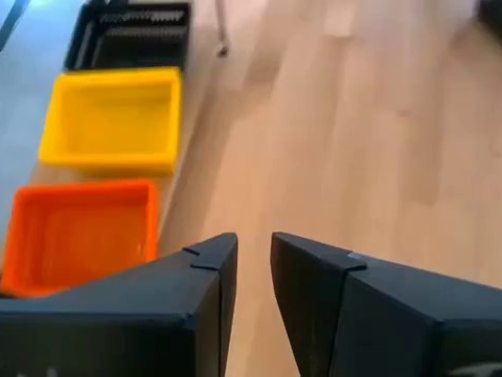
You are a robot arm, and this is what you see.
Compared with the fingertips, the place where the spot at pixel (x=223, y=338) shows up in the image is lower.
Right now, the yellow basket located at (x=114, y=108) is 39.4 centimeters from the gripper tips.
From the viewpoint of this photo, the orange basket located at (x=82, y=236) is 40.0 centimeters away.
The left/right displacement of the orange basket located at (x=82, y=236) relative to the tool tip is 17.9 centimeters left.
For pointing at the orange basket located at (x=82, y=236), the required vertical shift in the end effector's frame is down.
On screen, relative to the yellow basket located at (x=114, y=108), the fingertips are lower.
